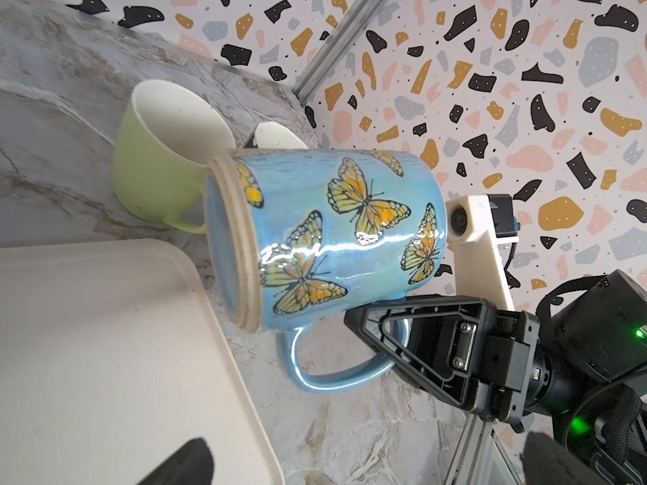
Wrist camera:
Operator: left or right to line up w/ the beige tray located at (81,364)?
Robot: left
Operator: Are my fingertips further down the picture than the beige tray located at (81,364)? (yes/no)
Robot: yes
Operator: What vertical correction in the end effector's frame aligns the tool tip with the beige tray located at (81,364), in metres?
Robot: down by 0.071 m
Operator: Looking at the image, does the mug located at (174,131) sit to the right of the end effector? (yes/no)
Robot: no
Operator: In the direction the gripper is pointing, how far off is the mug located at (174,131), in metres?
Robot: ~0.258 m
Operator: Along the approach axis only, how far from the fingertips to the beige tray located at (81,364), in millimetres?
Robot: ~115 mm
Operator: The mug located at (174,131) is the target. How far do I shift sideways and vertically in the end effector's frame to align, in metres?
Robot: left by 0.183 m, then up by 0.067 m
